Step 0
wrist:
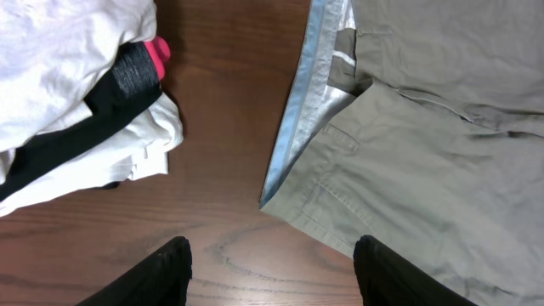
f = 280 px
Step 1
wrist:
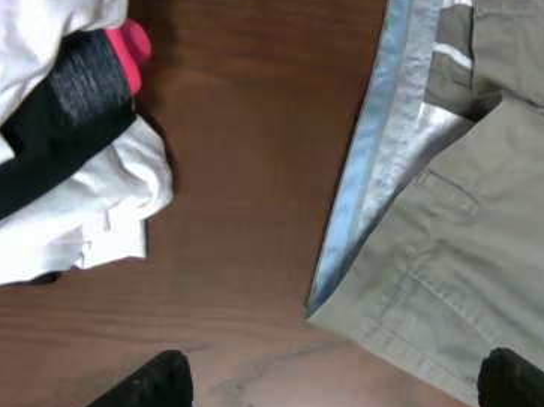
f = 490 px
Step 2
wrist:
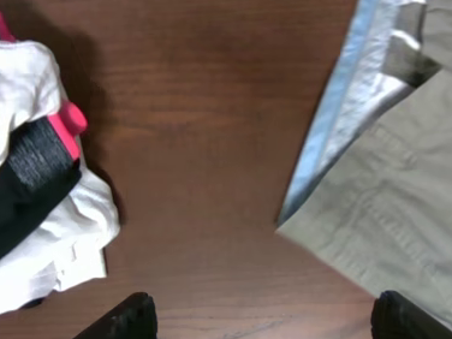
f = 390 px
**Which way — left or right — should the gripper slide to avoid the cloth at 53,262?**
Right

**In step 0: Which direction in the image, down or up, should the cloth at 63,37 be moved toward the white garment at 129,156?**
Down

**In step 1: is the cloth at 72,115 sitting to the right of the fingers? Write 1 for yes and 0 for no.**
0

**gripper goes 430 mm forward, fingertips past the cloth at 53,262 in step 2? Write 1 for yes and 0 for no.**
1

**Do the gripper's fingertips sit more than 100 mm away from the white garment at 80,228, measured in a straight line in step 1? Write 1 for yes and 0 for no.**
1

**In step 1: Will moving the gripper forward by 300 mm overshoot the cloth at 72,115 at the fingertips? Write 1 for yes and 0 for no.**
1

